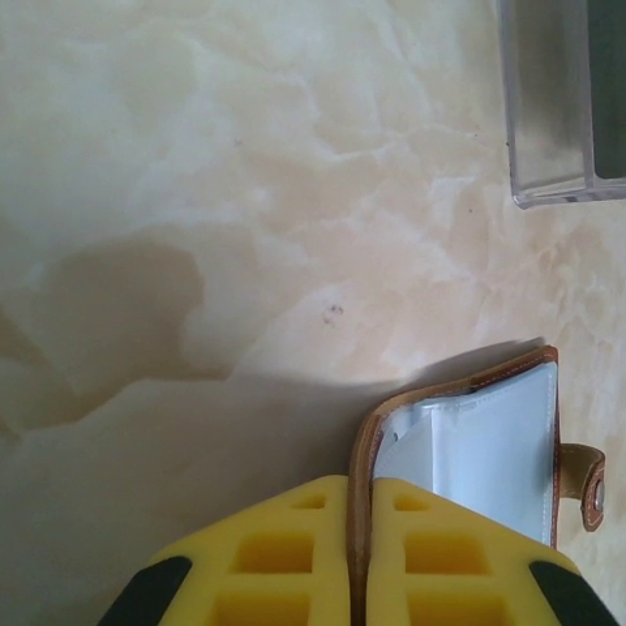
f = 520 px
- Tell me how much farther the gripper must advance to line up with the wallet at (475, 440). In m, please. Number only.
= 0.05
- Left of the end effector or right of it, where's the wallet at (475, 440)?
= right
